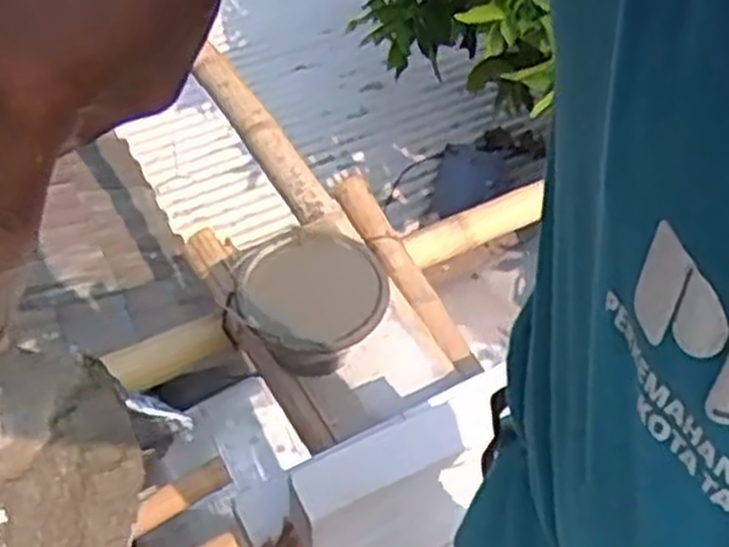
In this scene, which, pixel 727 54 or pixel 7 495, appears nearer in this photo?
pixel 727 54

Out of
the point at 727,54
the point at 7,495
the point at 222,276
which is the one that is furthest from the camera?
the point at 222,276

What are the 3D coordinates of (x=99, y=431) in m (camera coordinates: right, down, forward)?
(-0.093, 0.056, 0.318)

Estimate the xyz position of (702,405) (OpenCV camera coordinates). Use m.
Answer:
(0.106, 0.042, 0.269)

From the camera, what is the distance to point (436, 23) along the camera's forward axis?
2.852 metres

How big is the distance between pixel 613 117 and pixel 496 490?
361 mm

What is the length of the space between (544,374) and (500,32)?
1893mm

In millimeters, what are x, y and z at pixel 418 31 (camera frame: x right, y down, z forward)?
(176, -786, 2843)

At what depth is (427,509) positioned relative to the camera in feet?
4.102

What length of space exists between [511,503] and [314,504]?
0.570 metres

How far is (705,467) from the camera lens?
0.283m

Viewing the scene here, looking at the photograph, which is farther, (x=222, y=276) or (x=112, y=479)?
(x=222, y=276)

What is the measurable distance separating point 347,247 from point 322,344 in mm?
204

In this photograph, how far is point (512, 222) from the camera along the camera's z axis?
6.070 ft

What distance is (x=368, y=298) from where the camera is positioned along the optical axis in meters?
1.417

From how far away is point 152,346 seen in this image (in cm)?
158.4

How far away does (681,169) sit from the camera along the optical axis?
0.246 meters

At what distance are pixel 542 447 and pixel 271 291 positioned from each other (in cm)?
101.7

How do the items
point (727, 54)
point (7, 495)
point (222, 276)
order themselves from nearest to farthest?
point (727, 54), point (7, 495), point (222, 276)

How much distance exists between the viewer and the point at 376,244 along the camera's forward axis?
173.8cm

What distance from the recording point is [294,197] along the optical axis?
5.856 feet

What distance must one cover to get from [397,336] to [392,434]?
369 millimetres
